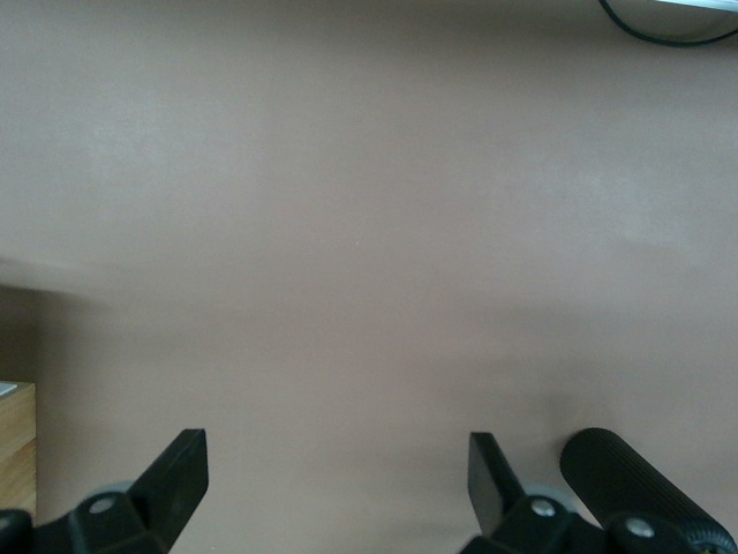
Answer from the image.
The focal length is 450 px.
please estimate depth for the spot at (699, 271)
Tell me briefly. Roughly 57.5 centimeters from the viewpoint.
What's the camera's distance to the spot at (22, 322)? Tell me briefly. Approximately 55.3 centimeters.
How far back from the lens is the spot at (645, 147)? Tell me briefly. 54.8 centimeters from the camera.
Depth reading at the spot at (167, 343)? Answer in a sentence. It's about 56.3 centimeters away.
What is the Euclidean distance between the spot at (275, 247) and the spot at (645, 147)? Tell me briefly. About 47.4 centimeters.
